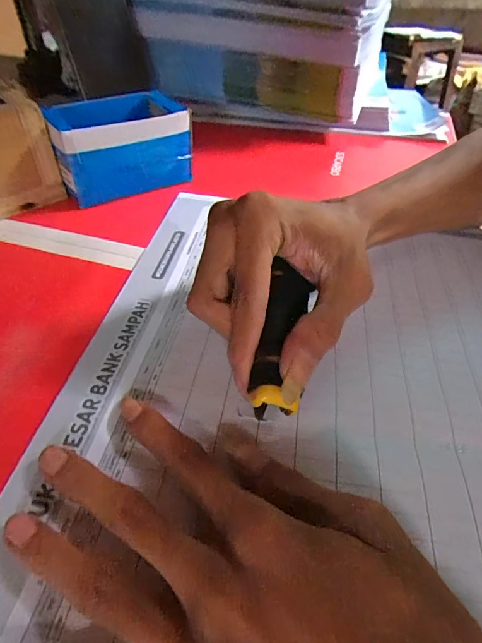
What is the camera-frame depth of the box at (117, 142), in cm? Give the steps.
Edges: (56, 159), (191, 123)
True size parallel to the image plane: about 13.1 cm
Apparent size = sqrt((191 - 56)^2 + (159 - 123)^2) = 140 px
Focal length: about 380 px
Depth = focal length * true size / apparent size = 380 * 13.1 / 140 = 35.6 cm
